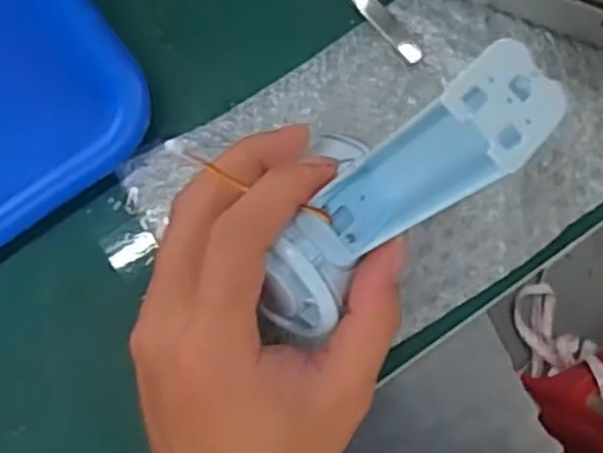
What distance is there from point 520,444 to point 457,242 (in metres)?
0.22

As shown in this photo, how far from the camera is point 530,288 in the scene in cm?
106.3

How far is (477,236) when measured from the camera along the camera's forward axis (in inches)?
12.99

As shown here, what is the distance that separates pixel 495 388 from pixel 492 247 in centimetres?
20.6

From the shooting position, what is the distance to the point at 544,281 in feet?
3.51

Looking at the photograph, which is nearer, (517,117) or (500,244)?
(517,117)

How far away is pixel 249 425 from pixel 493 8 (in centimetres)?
20.2

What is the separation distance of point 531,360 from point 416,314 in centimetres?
78.7

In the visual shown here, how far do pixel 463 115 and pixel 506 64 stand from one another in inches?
0.81

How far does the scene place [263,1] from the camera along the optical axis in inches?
13.19

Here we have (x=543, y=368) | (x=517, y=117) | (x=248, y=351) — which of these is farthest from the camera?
(x=543, y=368)

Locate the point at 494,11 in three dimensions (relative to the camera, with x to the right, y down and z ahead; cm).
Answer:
(8.4, -9.4, 33.2)

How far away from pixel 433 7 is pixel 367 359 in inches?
6.25

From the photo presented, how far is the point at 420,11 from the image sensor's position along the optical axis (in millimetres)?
334

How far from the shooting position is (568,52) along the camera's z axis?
1.100 feet

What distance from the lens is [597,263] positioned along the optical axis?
1088 millimetres

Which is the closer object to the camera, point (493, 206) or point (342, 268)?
point (342, 268)

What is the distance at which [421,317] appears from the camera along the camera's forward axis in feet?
1.08

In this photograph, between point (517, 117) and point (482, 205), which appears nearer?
point (517, 117)

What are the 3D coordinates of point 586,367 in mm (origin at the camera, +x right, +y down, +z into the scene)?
(347, 171, 947)

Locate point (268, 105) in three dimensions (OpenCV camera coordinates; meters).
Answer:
(-0.014, -0.051, 0.326)

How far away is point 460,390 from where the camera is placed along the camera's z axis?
48.8 centimetres

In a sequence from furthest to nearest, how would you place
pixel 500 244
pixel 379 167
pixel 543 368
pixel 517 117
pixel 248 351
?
1. pixel 543 368
2. pixel 500 244
3. pixel 379 167
4. pixel 248 351
5. pixel 517 117
